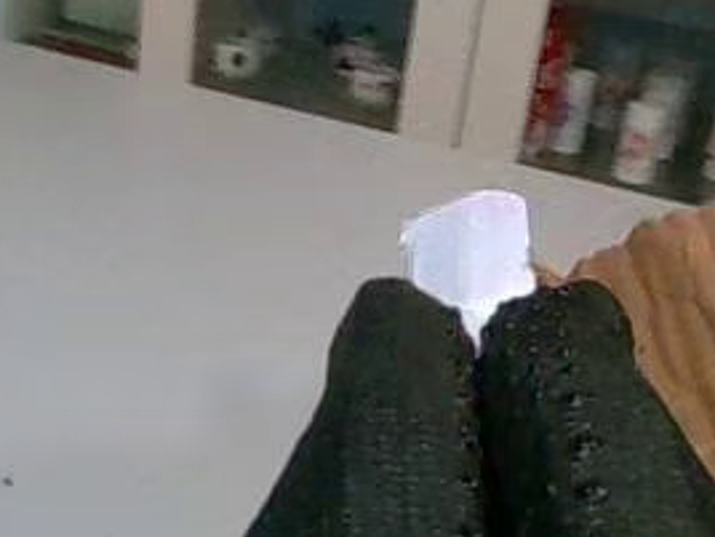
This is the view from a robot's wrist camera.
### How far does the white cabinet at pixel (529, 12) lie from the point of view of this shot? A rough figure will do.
Depth: 0.97 metres.

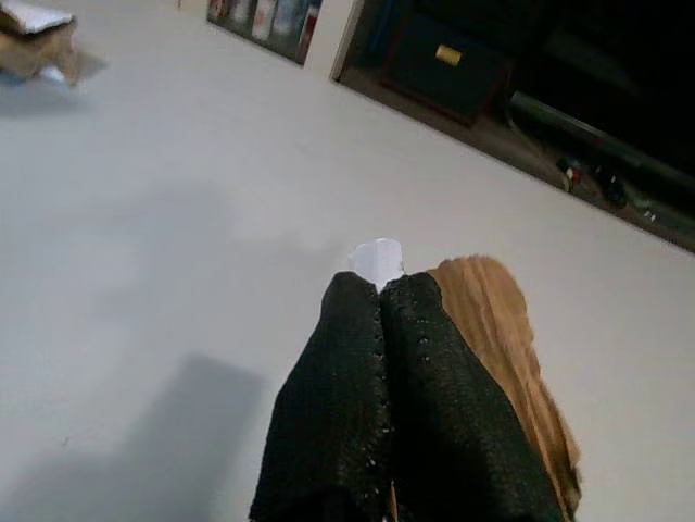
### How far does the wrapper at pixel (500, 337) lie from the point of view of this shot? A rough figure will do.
Depth: 0.12 metres.

